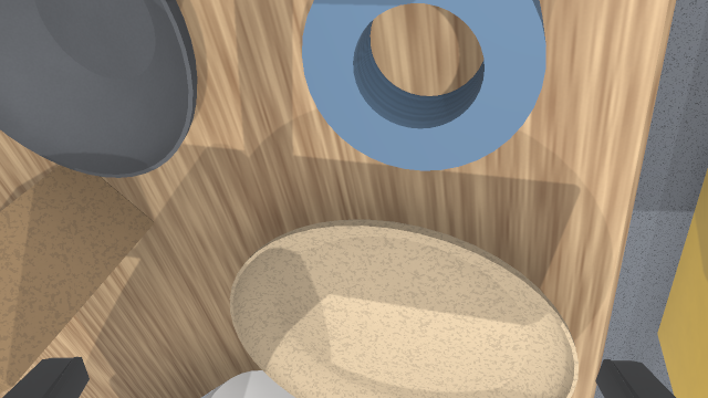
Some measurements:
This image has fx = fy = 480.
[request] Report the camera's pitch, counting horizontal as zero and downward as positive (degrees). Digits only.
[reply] 49
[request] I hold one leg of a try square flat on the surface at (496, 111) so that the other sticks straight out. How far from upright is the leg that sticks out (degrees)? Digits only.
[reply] 0
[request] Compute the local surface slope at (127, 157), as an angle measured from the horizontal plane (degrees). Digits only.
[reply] 58
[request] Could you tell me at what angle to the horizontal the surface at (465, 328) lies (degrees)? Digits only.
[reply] 0
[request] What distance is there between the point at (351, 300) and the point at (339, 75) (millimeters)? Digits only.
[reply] 108
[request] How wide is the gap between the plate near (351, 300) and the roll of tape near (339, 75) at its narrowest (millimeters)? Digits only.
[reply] 25
